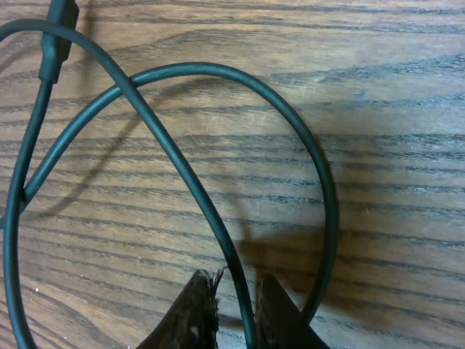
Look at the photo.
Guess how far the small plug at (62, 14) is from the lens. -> 12.0 cm, roughly.
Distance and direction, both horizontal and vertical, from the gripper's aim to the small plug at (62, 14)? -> Adjust 6.9 cm left and 7.7 cm up.
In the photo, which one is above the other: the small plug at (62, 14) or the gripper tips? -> The small plug at (62, 14) appears above the gripper tips in the photo.
